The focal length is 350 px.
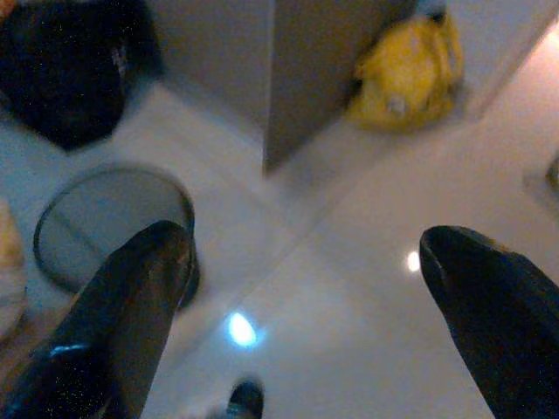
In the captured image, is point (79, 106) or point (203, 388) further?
point (79, 106)

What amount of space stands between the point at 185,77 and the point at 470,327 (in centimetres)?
101.7

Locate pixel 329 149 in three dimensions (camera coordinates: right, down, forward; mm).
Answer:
(131, -150, 941)

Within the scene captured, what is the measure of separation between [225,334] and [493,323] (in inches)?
27.58

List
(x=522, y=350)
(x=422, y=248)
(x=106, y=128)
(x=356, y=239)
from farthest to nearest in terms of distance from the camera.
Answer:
(x=106, y=128)
(x=356, y=239)
(x=422, y=248)
(x=522, y=350)

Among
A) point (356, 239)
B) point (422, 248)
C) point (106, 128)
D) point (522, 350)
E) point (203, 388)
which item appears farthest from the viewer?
point (106, 128)

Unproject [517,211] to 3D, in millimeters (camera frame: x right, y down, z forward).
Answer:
(570, 12, 853)

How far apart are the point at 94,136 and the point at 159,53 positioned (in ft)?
0.941

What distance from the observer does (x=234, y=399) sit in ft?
2.084

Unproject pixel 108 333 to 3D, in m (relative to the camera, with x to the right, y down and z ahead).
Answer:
(-0.028, 0.021, 0.059)

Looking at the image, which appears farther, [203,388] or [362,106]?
[362,106]

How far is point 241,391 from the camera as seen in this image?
0.646 m

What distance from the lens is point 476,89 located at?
1025 mm

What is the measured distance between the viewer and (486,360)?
0.245ft

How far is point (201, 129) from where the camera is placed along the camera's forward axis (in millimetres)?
960

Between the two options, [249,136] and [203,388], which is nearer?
[203,388]

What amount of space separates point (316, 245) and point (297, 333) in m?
0.197

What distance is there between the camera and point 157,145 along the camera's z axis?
93.6 cm

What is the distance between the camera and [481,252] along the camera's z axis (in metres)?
0.077

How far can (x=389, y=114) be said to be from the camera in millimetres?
931

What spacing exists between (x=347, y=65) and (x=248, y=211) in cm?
42.8

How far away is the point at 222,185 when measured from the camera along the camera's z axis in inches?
34.70

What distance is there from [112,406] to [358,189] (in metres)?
0.851
